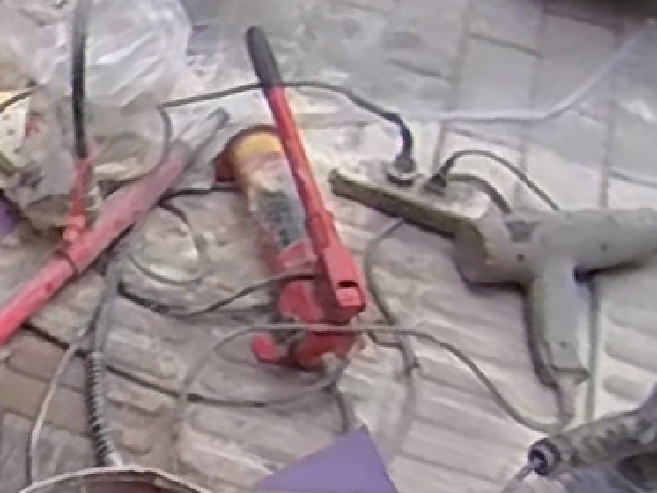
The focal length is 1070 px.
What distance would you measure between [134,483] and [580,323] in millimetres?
610

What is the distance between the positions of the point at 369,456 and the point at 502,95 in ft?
1.907

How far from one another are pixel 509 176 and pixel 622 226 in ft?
0.435

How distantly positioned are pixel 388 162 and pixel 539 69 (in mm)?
296

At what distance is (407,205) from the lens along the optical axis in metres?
1.293

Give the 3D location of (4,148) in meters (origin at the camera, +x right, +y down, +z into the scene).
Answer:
(-0.371, -0.116, 1.209)

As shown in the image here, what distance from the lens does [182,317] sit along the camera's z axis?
114.6cm

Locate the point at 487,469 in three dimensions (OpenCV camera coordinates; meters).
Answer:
(0.149, 0.222, 1.121)

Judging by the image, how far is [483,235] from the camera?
1255 mm

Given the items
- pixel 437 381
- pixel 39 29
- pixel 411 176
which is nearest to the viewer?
pixel 39 29

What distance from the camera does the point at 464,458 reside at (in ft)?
3.662

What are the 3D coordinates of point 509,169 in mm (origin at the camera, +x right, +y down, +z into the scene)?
(194, -84, 1325)

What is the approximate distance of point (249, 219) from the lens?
1.232 metres

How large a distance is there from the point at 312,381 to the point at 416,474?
0.136 metres

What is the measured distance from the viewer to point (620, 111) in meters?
1.493

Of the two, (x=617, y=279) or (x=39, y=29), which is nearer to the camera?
(x=39, y=29)

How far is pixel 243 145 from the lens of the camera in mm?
1217

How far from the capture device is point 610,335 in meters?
1.240

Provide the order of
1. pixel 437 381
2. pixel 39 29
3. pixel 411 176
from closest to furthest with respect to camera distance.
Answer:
pixel 39 29, pixel 437 381, pixel 411 176

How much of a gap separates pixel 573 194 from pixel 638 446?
1.462ft

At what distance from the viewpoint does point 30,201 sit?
1.101 metres
